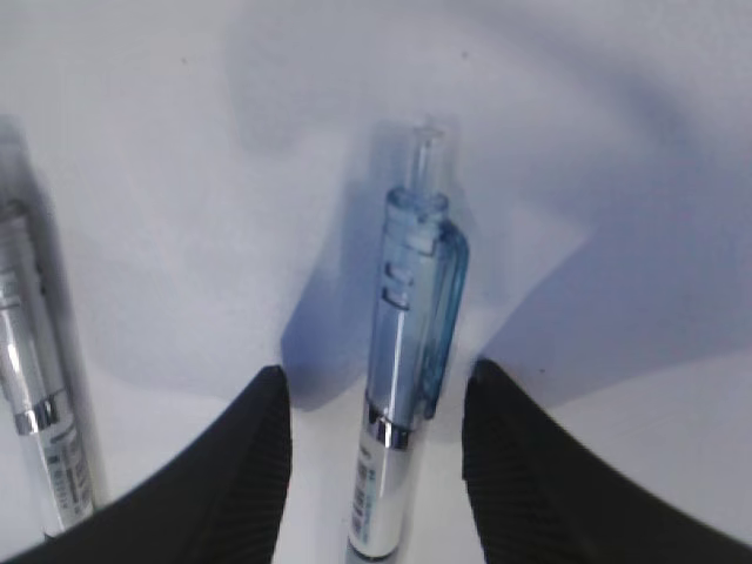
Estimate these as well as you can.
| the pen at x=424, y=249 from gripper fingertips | 3.7 cm |
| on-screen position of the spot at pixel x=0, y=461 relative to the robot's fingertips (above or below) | below |
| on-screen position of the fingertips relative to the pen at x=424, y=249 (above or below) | below |
